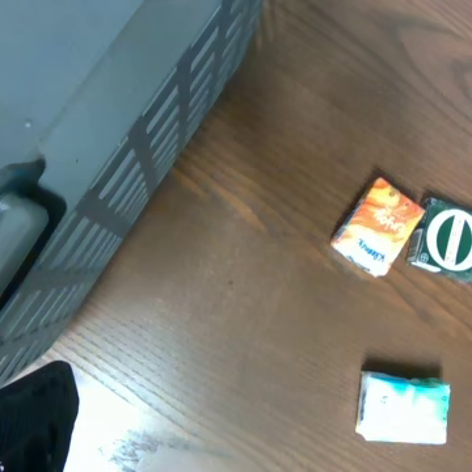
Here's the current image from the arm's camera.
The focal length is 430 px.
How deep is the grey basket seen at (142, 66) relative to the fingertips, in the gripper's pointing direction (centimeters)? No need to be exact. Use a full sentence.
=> To be level with the grey basket, the gripper must still advance 12 centimeters.
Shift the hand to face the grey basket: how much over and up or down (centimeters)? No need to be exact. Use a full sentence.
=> The end effector points straight at the grey basket after shifting 6 centimeters left and 6 centimeters up.
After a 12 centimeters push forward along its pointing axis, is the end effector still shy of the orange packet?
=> yes
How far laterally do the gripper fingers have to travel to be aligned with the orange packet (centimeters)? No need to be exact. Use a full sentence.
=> With respect to the gripper tips, the lateral displacement of the orange packet is 8 centimeters right.
